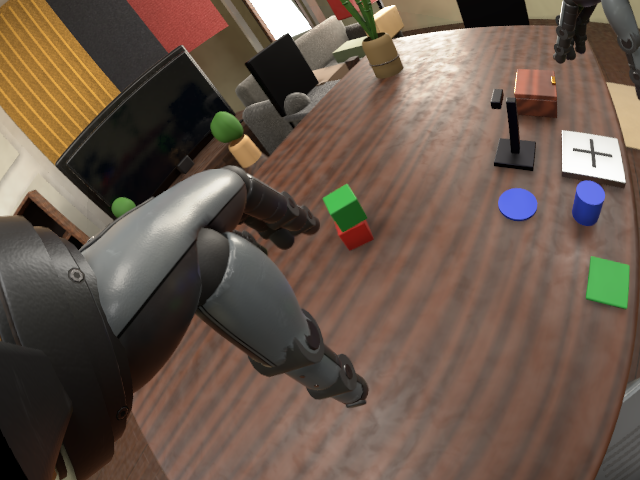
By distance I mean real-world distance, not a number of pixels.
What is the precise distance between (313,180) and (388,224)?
27.6 centimetres

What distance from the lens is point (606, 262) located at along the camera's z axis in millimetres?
281

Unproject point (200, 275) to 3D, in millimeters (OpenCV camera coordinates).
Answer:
(-33, 10, 78)

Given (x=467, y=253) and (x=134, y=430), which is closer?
(x=467, y=253)

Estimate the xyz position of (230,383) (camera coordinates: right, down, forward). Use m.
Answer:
(-0.163, 0.261, 0.482)

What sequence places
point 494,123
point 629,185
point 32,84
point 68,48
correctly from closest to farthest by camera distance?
point 629,185 → point 494,123 → point 32,84 → point 68,48

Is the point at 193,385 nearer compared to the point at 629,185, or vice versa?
the point at 629,185

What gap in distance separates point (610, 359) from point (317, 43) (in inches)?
117.89

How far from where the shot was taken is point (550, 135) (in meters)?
0.458

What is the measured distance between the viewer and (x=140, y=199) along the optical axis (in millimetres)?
1938

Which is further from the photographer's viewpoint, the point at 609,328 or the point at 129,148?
the point at 129,148

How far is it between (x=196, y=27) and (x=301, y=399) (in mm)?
3080

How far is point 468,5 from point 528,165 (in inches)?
64.32

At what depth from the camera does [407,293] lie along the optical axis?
43.5cm

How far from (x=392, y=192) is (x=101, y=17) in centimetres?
278.7

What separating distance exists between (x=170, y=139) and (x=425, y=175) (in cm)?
209.5

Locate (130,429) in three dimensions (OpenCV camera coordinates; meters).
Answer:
(-1.319, 1.319, 1.477)

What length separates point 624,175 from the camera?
1.019 feet

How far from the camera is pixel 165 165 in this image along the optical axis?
203.2cm

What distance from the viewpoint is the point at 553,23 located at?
2.040 meters

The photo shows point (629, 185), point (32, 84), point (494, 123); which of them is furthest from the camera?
point (32, 84)

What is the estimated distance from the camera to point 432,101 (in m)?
0.715

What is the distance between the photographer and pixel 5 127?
4.229ft
